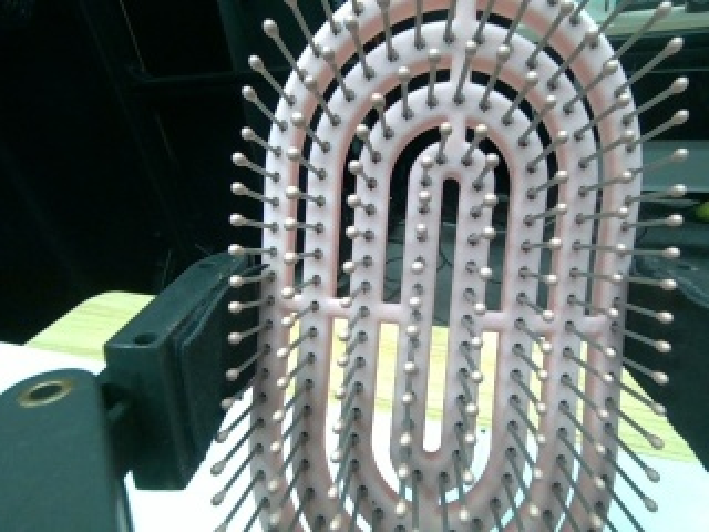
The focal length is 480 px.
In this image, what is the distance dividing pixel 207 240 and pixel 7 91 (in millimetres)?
570

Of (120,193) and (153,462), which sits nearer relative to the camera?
(153,462)

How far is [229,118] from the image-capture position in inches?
47.44

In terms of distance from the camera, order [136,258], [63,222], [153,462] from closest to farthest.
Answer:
[153,462] < [63,222] < [136,258]

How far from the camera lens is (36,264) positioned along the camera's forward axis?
1.153m

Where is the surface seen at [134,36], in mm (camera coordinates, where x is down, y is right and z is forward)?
(-555, -529, 1209)

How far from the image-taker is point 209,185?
1.341 metres

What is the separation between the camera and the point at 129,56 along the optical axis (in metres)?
1.205

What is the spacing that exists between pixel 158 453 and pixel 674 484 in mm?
217

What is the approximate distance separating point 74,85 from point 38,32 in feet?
0.385

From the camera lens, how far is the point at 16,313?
1.119m

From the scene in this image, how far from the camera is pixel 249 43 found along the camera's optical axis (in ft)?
3.715

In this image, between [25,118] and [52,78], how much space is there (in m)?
0.109

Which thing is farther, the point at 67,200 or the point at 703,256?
the point at 703,256

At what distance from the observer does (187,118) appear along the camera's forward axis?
1231mm

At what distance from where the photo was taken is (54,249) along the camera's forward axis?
46.83 inches

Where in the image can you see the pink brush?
(439,275)

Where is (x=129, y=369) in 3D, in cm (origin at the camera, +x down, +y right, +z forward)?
(1.4, -3.1, 6.9)
